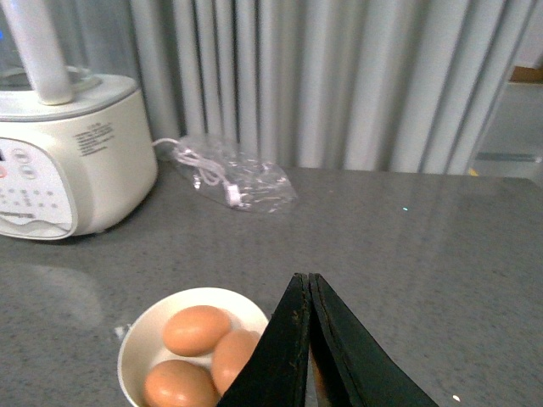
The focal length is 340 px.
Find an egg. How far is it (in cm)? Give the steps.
Position in the image: (191, 334)
Edge pixels: (164, 341), (229, 319)
Span in the image = √((229 − 164)² + (341 − 319)²) = 69 px
Actual span ≈ 5.8 cm
Depth = focal length × actual span / span in the image = 340 × 5.8 / 69 = 28.6 cm
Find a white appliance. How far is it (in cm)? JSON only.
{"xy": [78, 161], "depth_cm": 37.4}
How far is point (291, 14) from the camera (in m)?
0.524
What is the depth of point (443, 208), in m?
0.533
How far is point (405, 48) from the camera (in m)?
0.546
